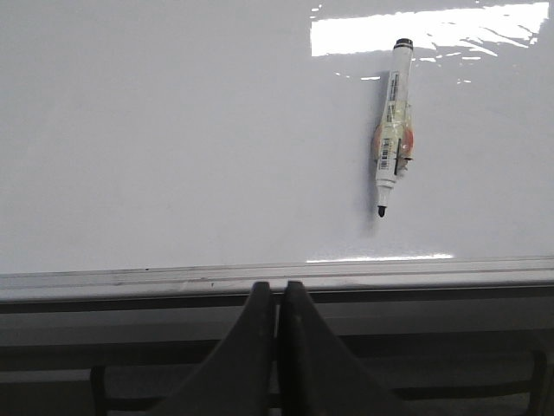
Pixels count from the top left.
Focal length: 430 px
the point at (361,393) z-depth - 3 inches.
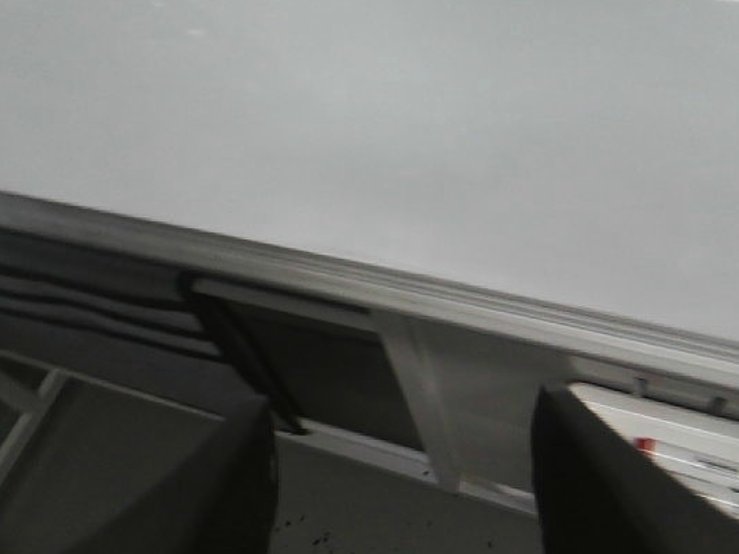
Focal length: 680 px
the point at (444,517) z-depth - 41 inches.
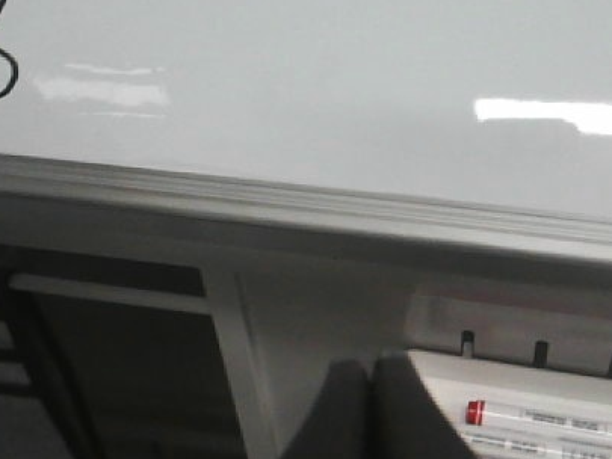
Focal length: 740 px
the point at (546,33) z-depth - 11 inches.
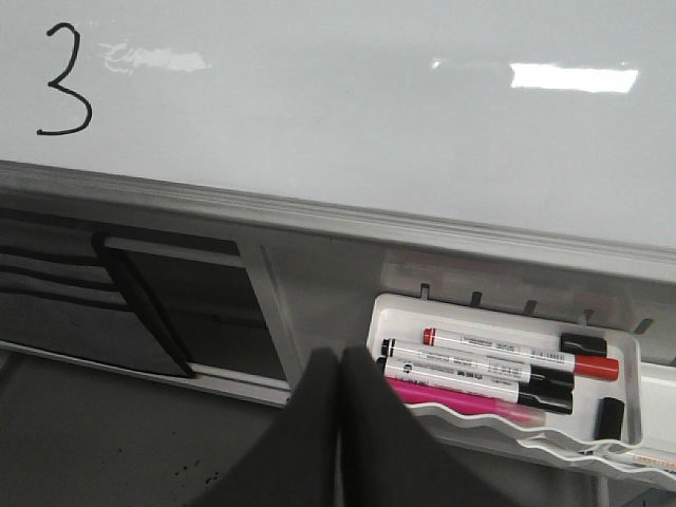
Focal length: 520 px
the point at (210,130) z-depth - 12 inches.
